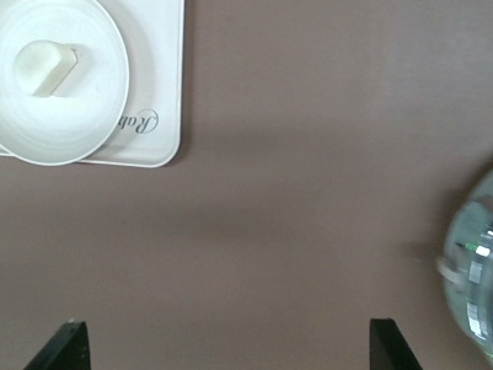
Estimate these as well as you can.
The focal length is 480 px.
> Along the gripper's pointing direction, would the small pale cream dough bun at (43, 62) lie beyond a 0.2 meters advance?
yes
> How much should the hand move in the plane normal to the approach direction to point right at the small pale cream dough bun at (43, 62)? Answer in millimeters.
211 millimeters to the left and 118 millimeters up
